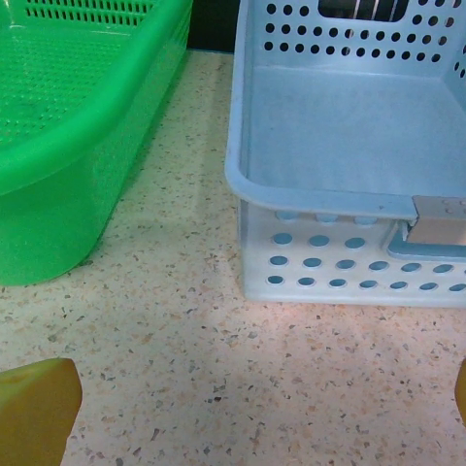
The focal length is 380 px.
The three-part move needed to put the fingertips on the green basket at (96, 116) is 0.057 m left, 0.052 m up and 0.064 m forward.
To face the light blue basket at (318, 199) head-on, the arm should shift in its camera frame up.
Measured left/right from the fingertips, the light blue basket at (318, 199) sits 0.018 m right.
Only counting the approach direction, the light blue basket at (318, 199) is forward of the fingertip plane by 0.052 m.
